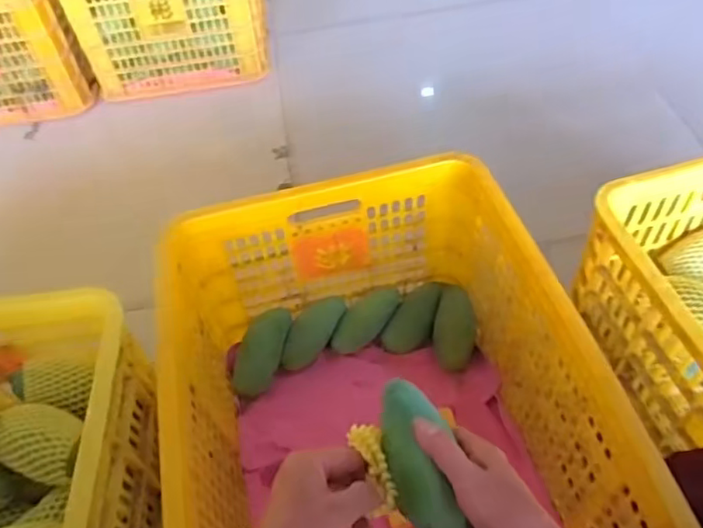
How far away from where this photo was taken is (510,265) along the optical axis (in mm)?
705

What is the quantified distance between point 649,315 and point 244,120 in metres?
1.06

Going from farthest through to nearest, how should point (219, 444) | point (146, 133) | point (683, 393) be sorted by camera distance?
1. point (146, 133)
2. point (219, 444)
3. point (683, 393)

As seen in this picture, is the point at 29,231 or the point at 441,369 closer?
the point at 441,369

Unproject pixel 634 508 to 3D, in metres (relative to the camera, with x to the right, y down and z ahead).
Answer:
(0.255, 0.221, 0.547)

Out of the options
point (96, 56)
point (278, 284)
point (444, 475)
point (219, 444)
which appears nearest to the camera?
point (444, 475)

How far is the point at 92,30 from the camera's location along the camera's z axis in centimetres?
127.9

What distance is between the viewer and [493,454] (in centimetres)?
44.2

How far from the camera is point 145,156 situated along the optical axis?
1.49m

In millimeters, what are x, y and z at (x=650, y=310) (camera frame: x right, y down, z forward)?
(332, 52, 674)

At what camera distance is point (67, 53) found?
4.322ft

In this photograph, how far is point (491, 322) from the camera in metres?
0.82

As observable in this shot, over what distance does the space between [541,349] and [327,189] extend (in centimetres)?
31.9

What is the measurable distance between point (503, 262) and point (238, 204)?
1.077 ft

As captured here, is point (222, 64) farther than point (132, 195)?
No

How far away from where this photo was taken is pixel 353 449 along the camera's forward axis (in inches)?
17.87

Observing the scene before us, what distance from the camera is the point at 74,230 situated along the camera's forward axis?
146.4 centimetres

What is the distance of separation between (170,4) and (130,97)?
10.01 inches

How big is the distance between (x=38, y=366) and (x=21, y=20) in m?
0.84

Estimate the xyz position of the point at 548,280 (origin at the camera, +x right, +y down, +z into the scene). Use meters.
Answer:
(0.204, 0.017, 0.631)

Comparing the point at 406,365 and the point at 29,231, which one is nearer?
the point at 406,365

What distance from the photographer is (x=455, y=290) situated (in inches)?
34.81

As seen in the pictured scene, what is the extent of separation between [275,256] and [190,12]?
0.73 metres
